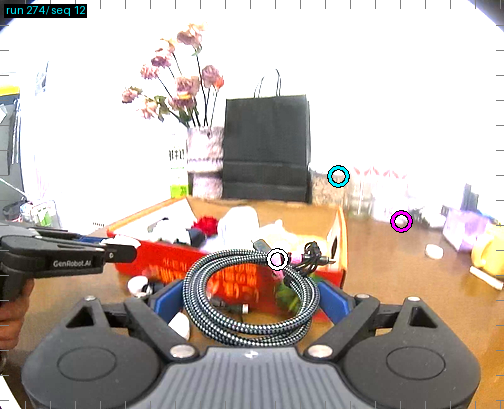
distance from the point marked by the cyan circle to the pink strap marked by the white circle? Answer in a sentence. The real-world distance between the point marked by the cyan circle and the pink strap marked by the white circle is approximately 519 millimetres.
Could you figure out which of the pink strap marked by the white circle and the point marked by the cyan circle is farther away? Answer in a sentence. Of the pink strap marked by the white circle and the point marked by the cyan circle, the more remote from the camera is the point marked by the cyan circle.
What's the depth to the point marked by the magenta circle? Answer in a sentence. As far as I can tell, the point marked by the magenta circle is 551 millimetres from the camera.
